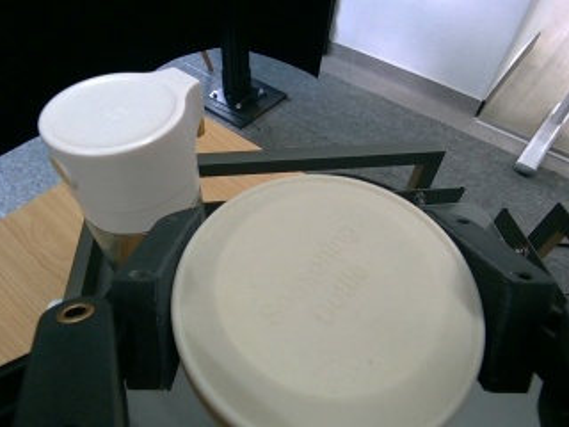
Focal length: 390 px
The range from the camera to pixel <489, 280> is 8 cm.
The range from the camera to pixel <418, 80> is 181 cm.
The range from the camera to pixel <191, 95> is 17 cm.
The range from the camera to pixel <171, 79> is 17 cm.
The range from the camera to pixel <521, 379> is 8 cm.
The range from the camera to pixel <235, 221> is 8 cm.
